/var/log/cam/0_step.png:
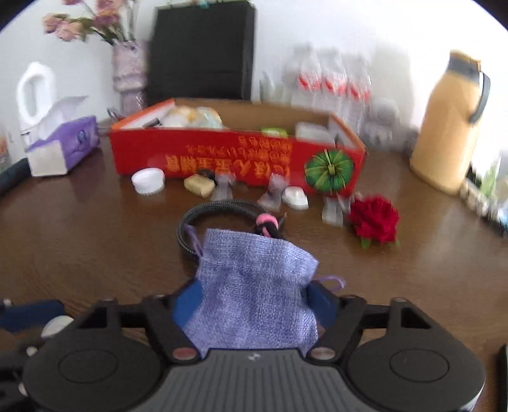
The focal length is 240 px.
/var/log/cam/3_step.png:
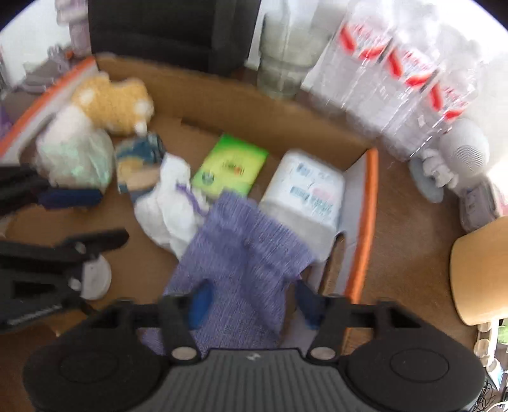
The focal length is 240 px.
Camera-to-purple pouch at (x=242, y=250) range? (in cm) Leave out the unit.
15.3

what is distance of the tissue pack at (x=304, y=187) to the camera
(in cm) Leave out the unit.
18.2

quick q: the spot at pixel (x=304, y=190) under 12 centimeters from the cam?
Nope

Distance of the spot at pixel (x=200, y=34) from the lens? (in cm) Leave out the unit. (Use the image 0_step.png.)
39.0

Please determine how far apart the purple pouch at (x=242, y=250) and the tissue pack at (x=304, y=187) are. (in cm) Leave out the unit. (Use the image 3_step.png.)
7.3

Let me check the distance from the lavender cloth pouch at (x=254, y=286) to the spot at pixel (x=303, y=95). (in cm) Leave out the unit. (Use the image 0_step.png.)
50.8

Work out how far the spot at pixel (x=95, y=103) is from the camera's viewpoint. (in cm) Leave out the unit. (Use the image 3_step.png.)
16.7

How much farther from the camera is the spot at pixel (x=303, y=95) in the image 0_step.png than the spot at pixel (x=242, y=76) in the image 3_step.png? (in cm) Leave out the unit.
20.6

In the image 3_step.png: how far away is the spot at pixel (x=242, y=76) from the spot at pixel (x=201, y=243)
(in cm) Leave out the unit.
26.7

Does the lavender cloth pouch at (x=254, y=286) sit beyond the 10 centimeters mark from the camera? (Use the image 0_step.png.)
Yep

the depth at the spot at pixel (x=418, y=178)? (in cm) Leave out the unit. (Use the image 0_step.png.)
39.4

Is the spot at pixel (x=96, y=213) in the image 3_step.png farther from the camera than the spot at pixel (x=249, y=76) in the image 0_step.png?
Nope

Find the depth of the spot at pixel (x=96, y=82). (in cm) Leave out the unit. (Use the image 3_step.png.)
16.8

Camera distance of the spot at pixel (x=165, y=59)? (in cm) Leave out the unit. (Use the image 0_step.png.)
43.5

